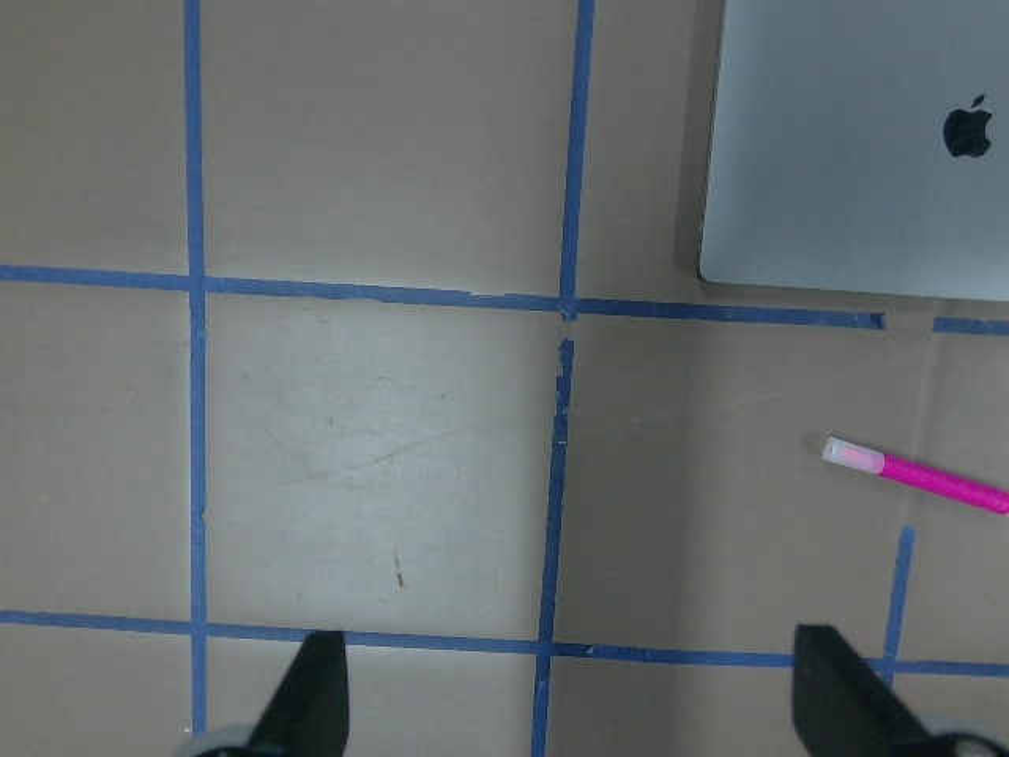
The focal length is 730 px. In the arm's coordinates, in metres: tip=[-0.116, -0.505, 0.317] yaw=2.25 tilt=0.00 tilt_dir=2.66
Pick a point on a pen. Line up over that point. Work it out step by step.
Pen: at (915, 472)
Going straight down, the gripper lands at: (530, 413)
Gap right in the picture ≈ 0.251 m
Gap up in the picture ≈ -0.042 m
Picture right, in the arm's axes = (cos(yaw), sin(yaw)) = (cos(2.25), sin(2.25)) = (-0.628, 0.778)
Picture up, in the arm's axes = (-sin(yaw), cos(yaw)) = (-0.778, -0.628)
Move = gap right × picture right + gap up × picture up = 0.251 × (-0.628, 0.778) + (-0.042) × (-0.778, -0.628) = (-0.125, 0.222) m
Target = tip + move = (-0.116, -0.505) + (-0.125, 0.222) = (-0.241, -0.283) m
Distance to move = √((-0.125)² + 0.222²) = 0.255 m
Lined up already (within 0.02 m)? 0.255 ≥ 0.02, so no
